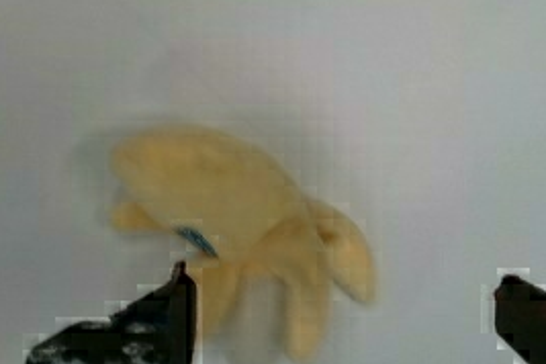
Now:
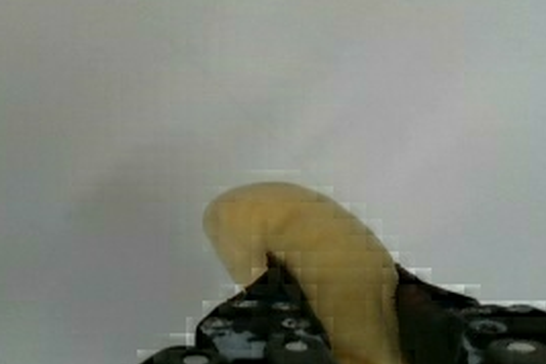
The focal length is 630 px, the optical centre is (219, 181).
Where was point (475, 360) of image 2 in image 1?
on the gripper
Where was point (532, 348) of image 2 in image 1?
on the gripper
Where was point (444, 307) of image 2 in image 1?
on the gripper
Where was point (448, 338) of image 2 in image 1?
on the gripper
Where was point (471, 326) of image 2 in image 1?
on the gripper
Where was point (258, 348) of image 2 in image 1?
on the gripper
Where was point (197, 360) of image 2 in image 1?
on the gripper
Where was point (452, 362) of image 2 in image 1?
on the gripper
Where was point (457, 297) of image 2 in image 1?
on the gripper
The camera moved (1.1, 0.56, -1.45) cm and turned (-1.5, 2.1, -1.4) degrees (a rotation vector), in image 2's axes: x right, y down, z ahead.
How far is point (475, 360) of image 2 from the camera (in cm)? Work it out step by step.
Same point in image 1: it moves with the camera, so can't triangulate
Estimated depth: about 12.3 cm
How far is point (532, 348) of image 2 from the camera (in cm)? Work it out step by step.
Same point in image 1: it moves with the camera, so can't triangulate
Estimated depth: about 11.4 cm
